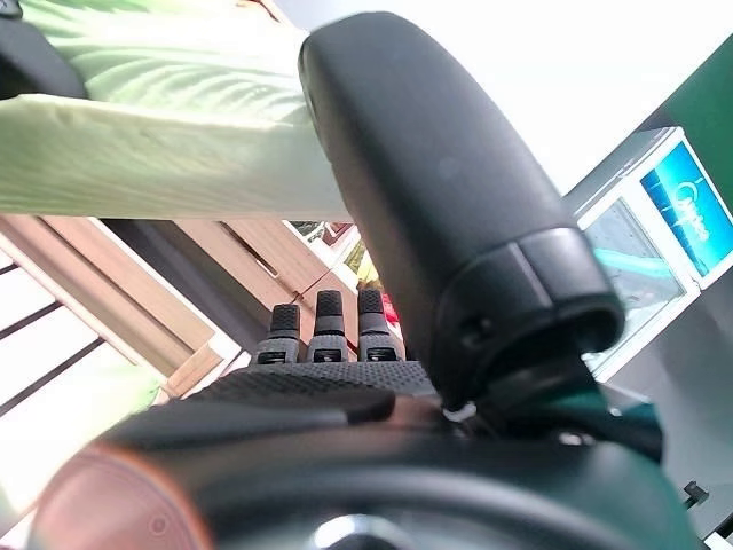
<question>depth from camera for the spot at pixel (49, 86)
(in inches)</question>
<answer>4.8 inches</answer>
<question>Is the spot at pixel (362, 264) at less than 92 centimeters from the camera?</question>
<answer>yep</answer>
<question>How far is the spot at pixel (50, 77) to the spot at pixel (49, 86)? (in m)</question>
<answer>0.003 meters</answer>
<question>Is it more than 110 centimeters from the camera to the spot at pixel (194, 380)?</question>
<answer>nope</answer>
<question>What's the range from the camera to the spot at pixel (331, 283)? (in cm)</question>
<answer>43.0 centimeters</answer>
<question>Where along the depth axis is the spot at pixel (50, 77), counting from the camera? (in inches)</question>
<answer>4.8 inches</answer>
